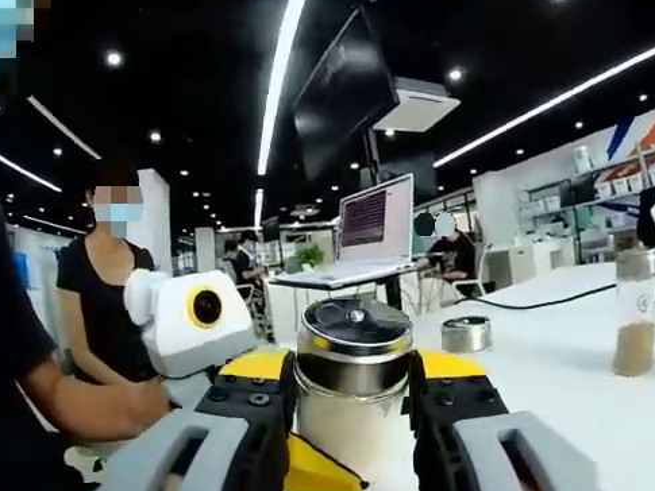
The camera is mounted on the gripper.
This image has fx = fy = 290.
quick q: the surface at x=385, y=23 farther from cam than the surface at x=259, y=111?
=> no
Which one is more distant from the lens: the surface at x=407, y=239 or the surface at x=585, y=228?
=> the surface at x=585, y=228
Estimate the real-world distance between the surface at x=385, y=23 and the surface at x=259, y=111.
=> 2.00 meters
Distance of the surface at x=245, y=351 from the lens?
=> 0.18 meters
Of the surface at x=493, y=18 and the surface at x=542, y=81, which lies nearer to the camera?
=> the surface at x=493, y=18
